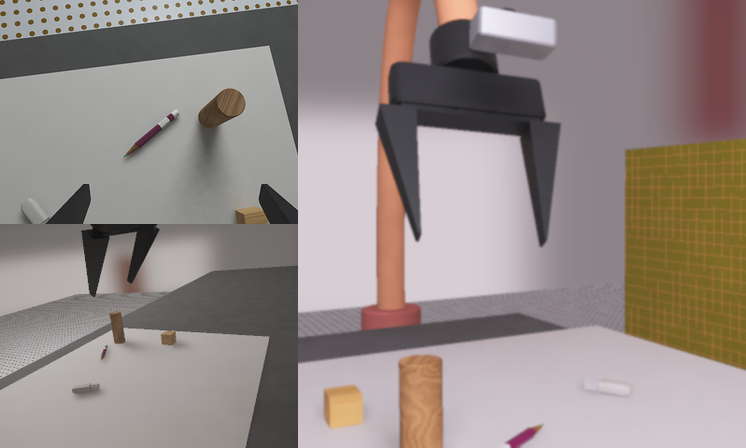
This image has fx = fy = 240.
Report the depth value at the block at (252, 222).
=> 263 millimeters
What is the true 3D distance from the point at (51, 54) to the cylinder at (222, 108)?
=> 232 millimeters
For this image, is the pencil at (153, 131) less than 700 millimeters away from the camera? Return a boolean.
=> true
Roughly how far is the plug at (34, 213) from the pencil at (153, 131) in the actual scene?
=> 162 millimeters
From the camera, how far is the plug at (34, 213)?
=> 274 millimeters
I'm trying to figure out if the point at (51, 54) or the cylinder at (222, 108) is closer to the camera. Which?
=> the cylinder at (222, 108)
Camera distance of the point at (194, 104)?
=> 318 millimeters
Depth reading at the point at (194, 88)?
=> 322 millimeters
